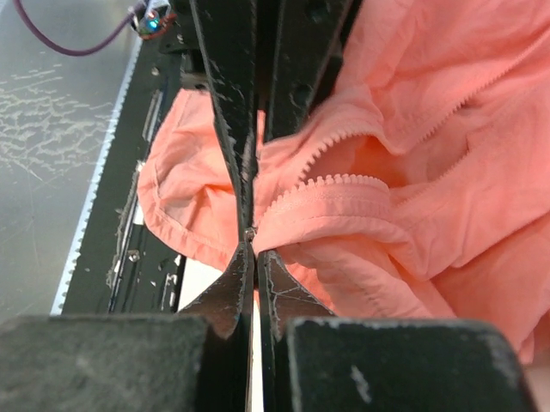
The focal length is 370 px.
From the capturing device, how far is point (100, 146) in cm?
41.3

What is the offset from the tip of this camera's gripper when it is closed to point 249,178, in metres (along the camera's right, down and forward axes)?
(-0.004, -0.029, 0.011)

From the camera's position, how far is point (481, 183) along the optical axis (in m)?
0.228

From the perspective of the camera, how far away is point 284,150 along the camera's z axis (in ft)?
0.506

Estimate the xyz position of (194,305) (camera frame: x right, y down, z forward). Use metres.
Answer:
(-0.018, 0.023, 0.084)

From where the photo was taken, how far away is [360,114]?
161mm

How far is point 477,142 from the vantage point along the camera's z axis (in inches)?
9.81

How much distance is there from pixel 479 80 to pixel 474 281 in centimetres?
15.4

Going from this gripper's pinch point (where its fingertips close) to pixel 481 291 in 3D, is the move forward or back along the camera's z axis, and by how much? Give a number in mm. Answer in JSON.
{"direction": "forward", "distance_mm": 68}

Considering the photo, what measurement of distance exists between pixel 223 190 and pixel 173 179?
0.060 metres

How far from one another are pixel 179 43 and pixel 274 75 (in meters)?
0.361

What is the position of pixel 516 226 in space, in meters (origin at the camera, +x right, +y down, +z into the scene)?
(0.130, 0.011, 0.204)

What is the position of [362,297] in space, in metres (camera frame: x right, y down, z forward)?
(0.037, 0.038, 0.157)

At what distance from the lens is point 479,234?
215mm

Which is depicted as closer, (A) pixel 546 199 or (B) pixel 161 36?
(A) pixel 546 199

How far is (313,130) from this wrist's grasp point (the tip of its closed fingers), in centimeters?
5.4

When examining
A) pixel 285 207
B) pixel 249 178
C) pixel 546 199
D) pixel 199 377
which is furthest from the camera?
pixel 546 199

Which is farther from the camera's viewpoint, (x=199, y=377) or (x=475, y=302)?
(x=475, y=302)

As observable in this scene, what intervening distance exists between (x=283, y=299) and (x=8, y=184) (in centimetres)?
47.2

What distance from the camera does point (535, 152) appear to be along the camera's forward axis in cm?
21.5

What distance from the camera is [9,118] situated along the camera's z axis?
1.607 ft

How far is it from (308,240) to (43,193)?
382 mm

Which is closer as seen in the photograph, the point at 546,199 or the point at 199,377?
the point at 199,377

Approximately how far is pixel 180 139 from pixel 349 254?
26.6cm

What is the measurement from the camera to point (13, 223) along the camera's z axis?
39.8cm

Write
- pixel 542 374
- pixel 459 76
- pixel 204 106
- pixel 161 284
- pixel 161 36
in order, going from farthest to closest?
1. pixel 161 36
2. pixel 204 106
3. pixel 161 284
4. pixel 459 76
5. pixel 542 374

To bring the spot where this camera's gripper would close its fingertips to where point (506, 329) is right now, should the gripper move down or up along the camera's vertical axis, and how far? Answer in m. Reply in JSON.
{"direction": "down", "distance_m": 0.046}
